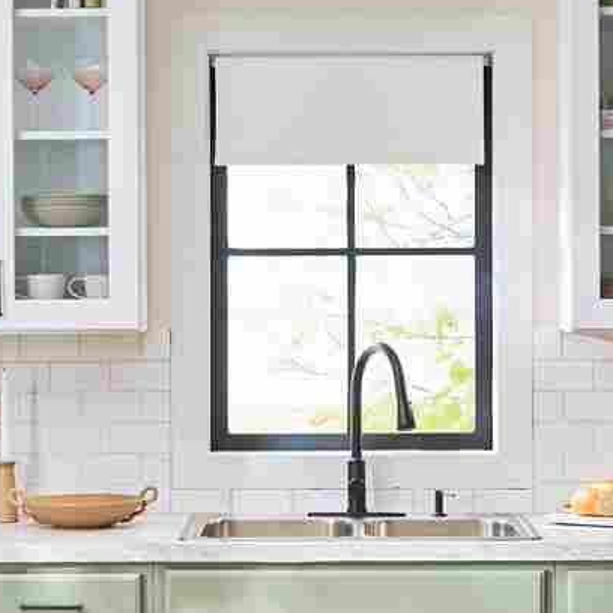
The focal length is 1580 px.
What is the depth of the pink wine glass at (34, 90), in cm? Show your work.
Edge pixels: (48, 67), (29, 129)
True size ≈ 16.4 cm
Size in pixels = √((48 - 29)² + (129 - 67)²) = 65 px
Distance = focal length × true size / size in pixels = 1580 × 16.4 / 65 = 398.6 cm
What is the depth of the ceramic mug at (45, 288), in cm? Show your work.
Edge pixels: (26, 286), (65, 286)
True size ≈ 9.8 cm
Size in pixels = 65 - 26 = 39 px
Distance = focal length × true size / size in pixels = 1580 × 9.8 / 39 = 397.0 cm
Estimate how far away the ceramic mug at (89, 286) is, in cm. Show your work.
Edge pixels: (65, 287), (108, 286)
True size ≈ 11.0 cm
Size in pixels = √((108 - 65)² + (287 - 286)²) = 43 px
Distance = focal length × true size / size in pixels = 1580 × 11.0 / 43 = 404.2 cm
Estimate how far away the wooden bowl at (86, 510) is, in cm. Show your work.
Edge pixels: (15, 500), (158, 495)
True size ≈ 35.3 cm
Size in pixels = √((158 - 15)² + (500 - 495)²) = 143 px
Distance = focal length × true size / size in pixels = 1580 × 35.3 / 143 = 390.0 cm
